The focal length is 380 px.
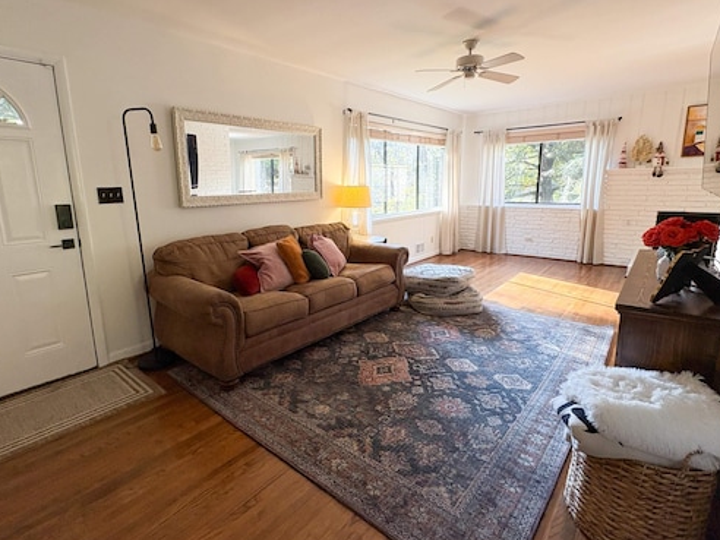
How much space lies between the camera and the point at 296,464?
1.84m

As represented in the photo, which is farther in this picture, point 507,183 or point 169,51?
point 507,183

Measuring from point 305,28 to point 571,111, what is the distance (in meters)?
4.58

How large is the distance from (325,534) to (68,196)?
98.4 inches

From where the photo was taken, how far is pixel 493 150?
20.8 ft

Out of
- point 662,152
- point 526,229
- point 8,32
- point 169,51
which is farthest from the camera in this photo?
point 526,229

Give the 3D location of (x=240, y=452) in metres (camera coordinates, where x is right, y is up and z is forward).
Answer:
(-0.60, -0.90, 1.92)

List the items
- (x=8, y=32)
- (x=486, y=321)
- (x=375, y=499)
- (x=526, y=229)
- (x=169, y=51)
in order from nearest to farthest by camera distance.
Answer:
(x=375, y=499), (x=8, y=32), (x=169, y=51), (x=486, y=321), (x=526, y=229)

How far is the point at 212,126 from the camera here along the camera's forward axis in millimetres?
3109

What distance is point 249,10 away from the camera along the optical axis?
2442 millimetres

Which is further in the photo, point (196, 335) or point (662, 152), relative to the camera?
point (662, 152)

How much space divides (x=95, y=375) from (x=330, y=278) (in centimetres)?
181

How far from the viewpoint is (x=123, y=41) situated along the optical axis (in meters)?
2.52

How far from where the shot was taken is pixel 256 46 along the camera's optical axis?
3.11 metres

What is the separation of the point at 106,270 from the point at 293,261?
135 cm

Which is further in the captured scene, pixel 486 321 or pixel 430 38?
pixel 486 321

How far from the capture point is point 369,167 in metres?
4.79

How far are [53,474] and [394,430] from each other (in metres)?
1.64

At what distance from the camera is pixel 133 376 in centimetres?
259

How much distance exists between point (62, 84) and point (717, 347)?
12.0ft

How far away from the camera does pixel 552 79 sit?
442 centimetres

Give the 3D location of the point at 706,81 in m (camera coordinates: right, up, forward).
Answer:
(4.12, 2.27, 4.74)

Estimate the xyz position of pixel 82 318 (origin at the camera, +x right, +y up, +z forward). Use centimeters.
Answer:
(-193, -33, 258)
